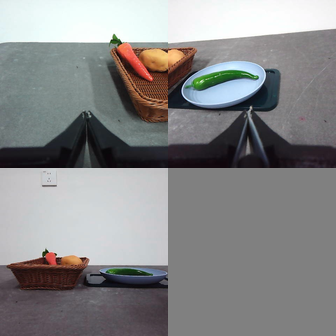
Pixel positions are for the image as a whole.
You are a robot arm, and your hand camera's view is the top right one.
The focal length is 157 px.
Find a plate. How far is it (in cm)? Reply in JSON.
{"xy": [228, 96], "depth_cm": 35.6}
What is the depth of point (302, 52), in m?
0.51
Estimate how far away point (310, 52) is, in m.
0.49
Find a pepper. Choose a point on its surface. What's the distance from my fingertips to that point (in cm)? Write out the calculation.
Where the fingertips would meet: at (249, 121), depth ≈ 12.3 cm
Pepper: at (222, 78), depth ≈ 39.6 cm
Forward = object depth − fingertip depth = 39.6 − 12.3 = 27.3 cm
Right of the fingertips ≈ -6.6 cm
Down from the fingertips ≈ -4.1 cm
Straight-line distance = √(forward² + right² + down²) = √(27.3² + (-6.6)² + (-4.1)²) = 28.4 cm
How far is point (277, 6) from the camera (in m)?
0.65
